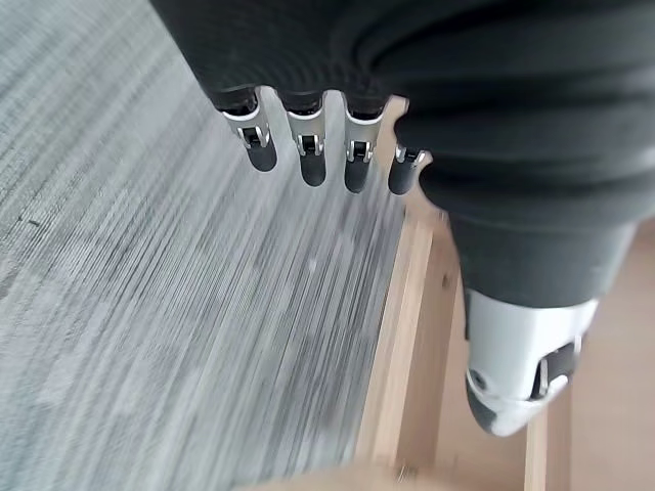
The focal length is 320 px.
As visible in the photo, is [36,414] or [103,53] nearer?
[36,414]

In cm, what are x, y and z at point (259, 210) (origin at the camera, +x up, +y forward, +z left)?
(12.2, 73.6, 17.4)

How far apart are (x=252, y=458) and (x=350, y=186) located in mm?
682

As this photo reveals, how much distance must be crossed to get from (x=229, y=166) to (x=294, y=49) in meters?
0.692

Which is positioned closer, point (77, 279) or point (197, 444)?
point (77, 279)

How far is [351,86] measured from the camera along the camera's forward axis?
72 millimetres

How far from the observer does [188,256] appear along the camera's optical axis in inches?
24.18

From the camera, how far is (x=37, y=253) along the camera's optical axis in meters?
0.463

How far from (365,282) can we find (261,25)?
3.109 feet

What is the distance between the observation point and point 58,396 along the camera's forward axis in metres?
0.465

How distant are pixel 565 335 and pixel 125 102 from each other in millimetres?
717

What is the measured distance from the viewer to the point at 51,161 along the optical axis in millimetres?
486

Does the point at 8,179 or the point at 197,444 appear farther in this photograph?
the point at 197,444

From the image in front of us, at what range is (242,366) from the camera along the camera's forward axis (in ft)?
2.191

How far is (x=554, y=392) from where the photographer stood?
0.233 ft

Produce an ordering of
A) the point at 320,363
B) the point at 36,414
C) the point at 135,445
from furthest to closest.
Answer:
the point at 320,363 → the point at 135,445 → the point at 36,414

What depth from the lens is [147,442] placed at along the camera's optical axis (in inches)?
21.26

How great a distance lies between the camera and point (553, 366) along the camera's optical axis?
0.067m

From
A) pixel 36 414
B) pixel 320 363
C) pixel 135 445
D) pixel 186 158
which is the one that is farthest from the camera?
pixel 320 363

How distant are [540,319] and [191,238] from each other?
0.646m

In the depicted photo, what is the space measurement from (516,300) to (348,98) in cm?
9.3

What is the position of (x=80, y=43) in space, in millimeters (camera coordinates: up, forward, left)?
(365, 527, 423)

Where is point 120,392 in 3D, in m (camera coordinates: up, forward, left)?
(-0.209, 0.519, 0.348)
